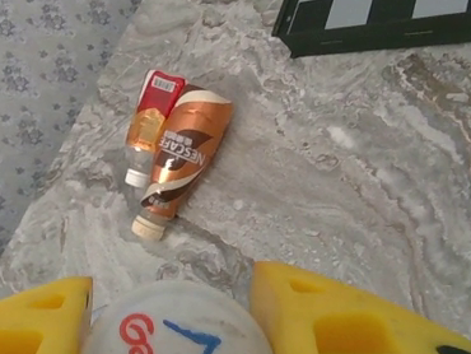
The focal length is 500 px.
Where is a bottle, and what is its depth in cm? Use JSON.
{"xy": [161, 89], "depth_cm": 54.8}
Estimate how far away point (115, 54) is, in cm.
79.1
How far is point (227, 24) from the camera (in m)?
0.64
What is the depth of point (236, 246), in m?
0.45
